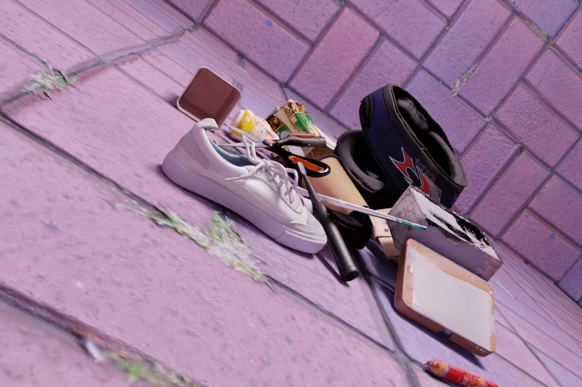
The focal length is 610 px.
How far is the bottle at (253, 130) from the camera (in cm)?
116.8
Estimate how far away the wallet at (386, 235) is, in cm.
110.5
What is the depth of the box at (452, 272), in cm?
96.6
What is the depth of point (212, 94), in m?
1.08
